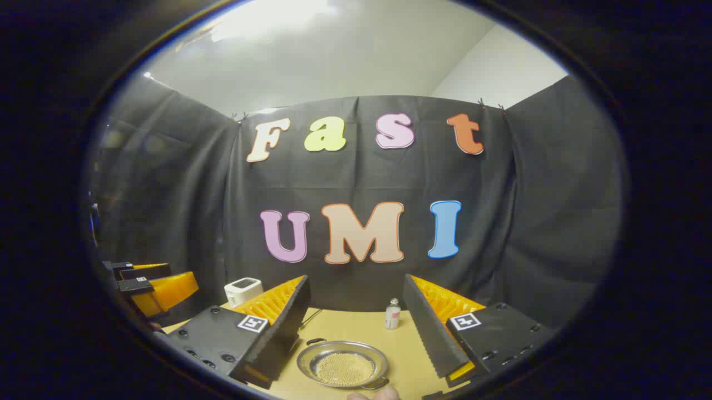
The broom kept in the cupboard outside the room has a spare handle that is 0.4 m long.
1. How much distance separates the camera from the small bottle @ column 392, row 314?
The depth is 590mm.
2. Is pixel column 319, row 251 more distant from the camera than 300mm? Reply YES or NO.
YES
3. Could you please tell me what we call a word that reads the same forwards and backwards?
A palindrome
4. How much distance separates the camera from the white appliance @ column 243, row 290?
Close to 572mm.
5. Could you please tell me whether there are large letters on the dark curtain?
Yes, there are.
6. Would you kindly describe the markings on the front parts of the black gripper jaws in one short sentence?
Each has a white square tag with a black pattern on it.
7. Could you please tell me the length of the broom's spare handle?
0.4 m
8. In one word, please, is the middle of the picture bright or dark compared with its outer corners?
Bright
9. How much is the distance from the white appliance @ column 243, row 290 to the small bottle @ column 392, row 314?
They're about 650mm apart.
